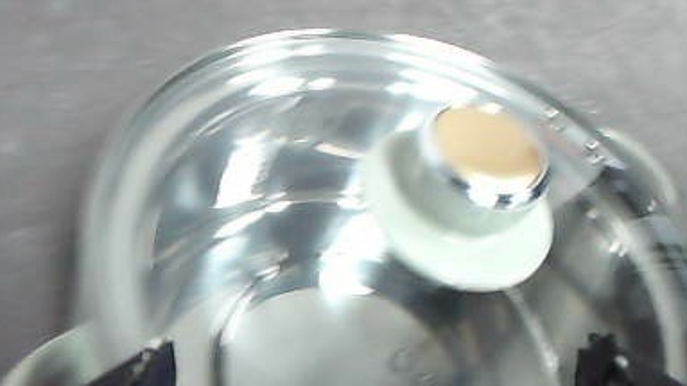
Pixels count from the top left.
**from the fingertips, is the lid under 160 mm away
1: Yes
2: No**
2

